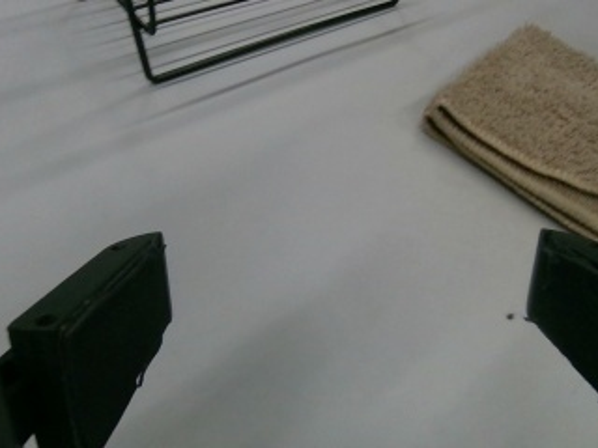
Prompt: Camera distance of the surface at (352, 109)?
Response: about 22.8 centimeters

Prompt: Give the 3D distance separating the surface at (348, 366) and the surface at (221, 58).
Response: about 19.0 centimeters

Prompt: Distance of the surface at (165, 372) from the lens?
Response: about 13.8 centimeters

Prompt: How far back from the lens is the surface at (548, 346)?
Response: about 15.4 centimeters

